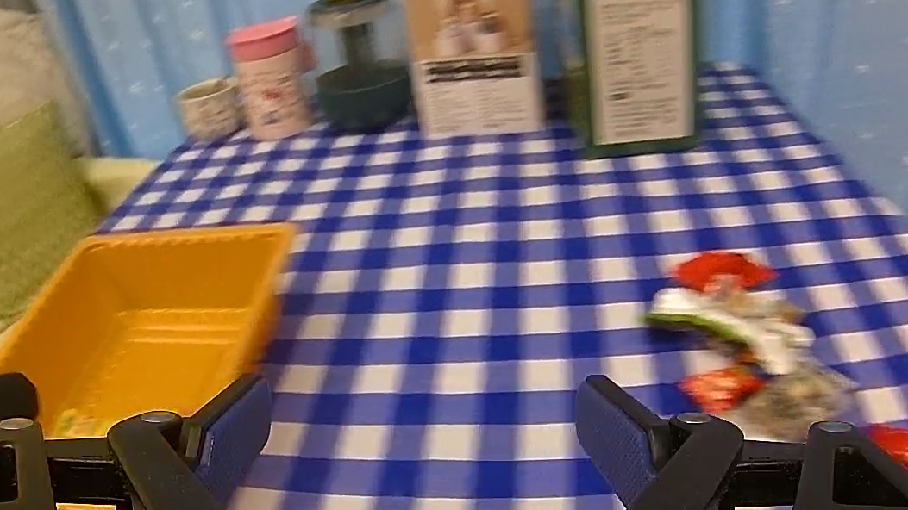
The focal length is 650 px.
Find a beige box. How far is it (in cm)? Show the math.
Pixel: (470, 34)
Edge pixels: (410, 52), (534, 41)
Apparent size = √((534 - 410)² + (52 - 41)²) = 124 px
Physical size ≈ 13.4 cm
Depth = focal length × physical size / apparent size = 650 × 13.4 / 124 = 70.2 cm
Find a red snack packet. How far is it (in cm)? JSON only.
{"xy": [724, 388], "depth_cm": 34.6}
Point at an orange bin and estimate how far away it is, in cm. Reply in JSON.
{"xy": [145, 321], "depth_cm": 51.2}
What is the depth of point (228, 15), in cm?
112.1
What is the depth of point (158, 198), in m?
0.71
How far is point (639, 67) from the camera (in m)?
0.57
